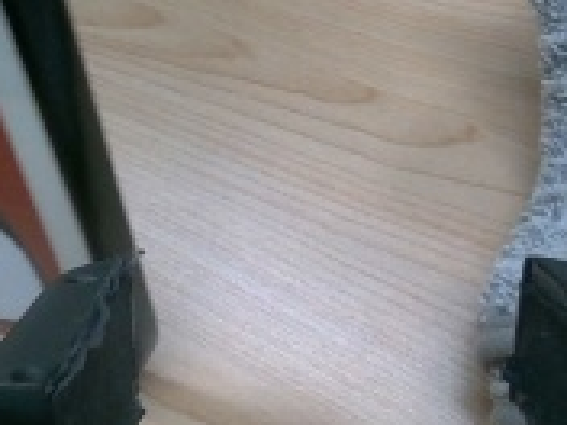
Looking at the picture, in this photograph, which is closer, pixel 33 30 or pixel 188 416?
pixel 33 30

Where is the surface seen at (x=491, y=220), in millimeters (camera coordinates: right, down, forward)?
(57, 3, 195)

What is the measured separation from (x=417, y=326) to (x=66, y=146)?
4.04 inches

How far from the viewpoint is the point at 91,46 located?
0.825 feet

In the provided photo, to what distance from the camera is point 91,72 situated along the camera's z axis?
9.66 inches

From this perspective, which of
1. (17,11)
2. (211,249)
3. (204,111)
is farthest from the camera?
(204,111)

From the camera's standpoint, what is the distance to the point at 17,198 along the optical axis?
14.0 cm

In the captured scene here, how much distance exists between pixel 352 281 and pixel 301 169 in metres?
0.040

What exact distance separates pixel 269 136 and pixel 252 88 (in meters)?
0.020

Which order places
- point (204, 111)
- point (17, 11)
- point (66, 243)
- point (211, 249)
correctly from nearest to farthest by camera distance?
point (17, 11), point (66, 243), point (211, 249), point (204, 111)

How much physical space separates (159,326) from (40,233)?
0.193 ft

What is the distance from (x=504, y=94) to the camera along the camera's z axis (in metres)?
0.213

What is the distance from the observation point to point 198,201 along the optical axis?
213 mm

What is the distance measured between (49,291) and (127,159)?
0.141m

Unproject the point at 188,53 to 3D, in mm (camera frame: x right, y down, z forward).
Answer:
(-32, -54, 242)

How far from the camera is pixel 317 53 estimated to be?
23.3cm

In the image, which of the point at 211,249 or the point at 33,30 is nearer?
the point at 33,30

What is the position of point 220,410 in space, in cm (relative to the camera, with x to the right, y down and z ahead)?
(-1.7, 5.2, 18.1)

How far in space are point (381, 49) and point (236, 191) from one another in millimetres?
66

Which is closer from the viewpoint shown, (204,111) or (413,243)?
(413,243)

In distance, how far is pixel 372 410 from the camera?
17.5 centimetres

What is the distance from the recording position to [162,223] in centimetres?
21.2

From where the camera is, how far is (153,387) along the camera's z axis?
18.7 centimetres
